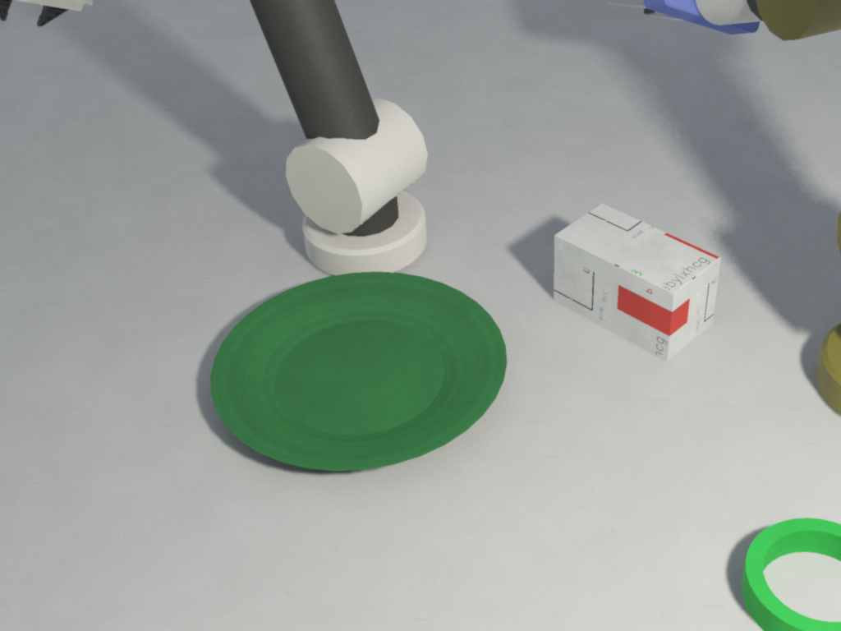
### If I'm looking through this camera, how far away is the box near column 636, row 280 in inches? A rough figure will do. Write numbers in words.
Thirty-seven inches

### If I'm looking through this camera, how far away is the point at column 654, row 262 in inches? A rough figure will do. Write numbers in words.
Thirty-seven inches

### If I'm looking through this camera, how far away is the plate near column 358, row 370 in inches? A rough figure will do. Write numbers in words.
Thirty-eight inches

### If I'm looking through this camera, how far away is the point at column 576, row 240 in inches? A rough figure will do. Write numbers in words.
Thirty-nine inches

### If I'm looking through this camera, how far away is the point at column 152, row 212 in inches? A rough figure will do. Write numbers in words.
Forty-seven inches

